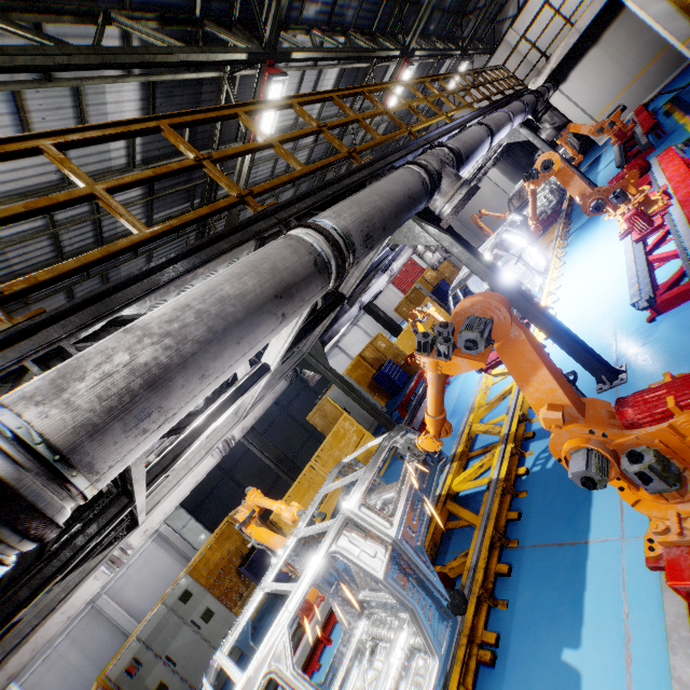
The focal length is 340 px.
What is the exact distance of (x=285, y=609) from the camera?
110 inches

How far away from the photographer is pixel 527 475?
14.6 ft

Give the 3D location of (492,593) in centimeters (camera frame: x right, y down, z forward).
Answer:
(155, 262, 363)

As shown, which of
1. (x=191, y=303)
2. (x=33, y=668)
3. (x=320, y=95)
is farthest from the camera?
(x=33, y=668)

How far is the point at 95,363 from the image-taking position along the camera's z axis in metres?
1.35

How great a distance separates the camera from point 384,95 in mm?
13312

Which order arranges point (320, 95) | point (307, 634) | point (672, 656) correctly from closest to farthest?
1. point (672, 656)
2. point (320, 95)
3. point (307, 634)

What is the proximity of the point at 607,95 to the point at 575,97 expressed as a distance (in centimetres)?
123

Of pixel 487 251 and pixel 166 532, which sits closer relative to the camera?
pixel 487 251

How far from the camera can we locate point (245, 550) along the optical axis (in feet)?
32.2

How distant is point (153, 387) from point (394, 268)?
32.4 feet

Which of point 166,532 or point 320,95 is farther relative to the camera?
point 166,532

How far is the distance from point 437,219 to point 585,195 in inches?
155

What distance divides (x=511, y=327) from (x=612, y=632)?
238 centimetres

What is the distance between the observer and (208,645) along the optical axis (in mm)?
7965

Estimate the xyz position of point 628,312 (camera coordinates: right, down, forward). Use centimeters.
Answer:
(426, -49, 519)

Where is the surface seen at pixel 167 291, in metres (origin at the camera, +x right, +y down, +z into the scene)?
(-1.17, -0.35, 2.28)

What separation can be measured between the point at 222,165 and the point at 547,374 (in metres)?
10.7

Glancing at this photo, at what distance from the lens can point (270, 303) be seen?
191 centimetres

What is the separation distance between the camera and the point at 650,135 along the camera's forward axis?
423 inches

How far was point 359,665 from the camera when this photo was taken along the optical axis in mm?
3977

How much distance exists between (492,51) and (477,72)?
1492cm

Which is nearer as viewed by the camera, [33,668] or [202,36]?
[202,36]
